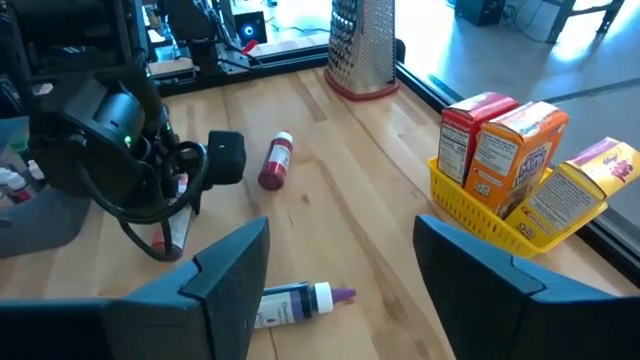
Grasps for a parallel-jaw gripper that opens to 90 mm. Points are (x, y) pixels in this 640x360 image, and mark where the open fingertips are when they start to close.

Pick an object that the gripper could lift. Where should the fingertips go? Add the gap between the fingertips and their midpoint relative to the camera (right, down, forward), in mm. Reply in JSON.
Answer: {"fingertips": [[257, 159], [305, 163]], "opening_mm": 72, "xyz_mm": [-53, -22, 477]}

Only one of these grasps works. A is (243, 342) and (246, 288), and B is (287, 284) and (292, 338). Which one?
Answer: B

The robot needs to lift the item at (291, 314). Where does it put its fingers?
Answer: [[291, 352], [315, 272]]

